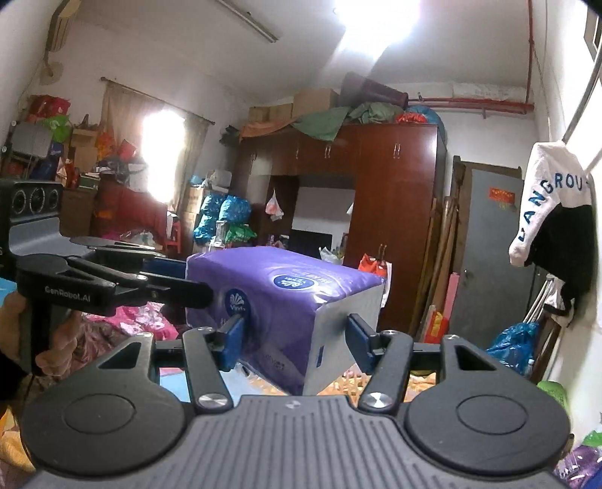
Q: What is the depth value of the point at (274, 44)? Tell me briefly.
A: Estimated at 8.7 feet.
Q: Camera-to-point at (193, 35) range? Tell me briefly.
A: 8.2 feet from the camera.
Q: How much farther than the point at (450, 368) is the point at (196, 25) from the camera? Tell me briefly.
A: Approximately 7.4 feet.
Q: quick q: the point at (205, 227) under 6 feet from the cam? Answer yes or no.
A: No.
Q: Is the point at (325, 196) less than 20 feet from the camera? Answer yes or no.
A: Yes.
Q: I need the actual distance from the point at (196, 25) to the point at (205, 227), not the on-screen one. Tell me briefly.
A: About 8.4 feet apart.
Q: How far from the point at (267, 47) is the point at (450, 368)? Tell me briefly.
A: My estimate is 12.0 feet.
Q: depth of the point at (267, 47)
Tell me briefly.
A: Close to 8.9 feet.
